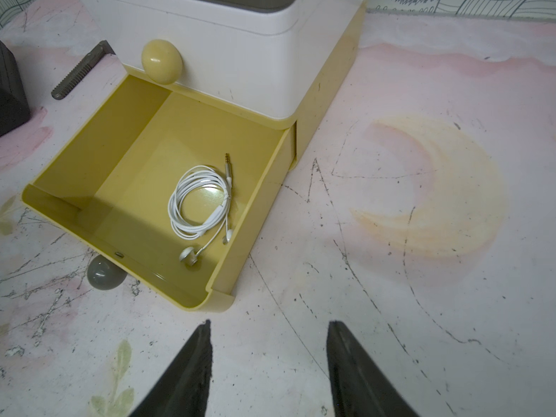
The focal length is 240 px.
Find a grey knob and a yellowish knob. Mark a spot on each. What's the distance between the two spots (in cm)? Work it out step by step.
Grey knob: pixel (104, 275), depth ≈ 18.9 cm
Yellowish knob: pixel (161, 61), depth ≈ 17.3 cm
Offset across the image ≈ 15.8 cm
Depth offset = 18.9 - 17.3 = 1.6 cm
Distance = √(offset across the image² + depth offset²) = √(15.8² + 1.6²) = 15.9 cm
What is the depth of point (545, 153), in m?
0.231
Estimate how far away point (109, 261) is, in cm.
19.2
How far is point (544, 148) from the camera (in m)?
0.233
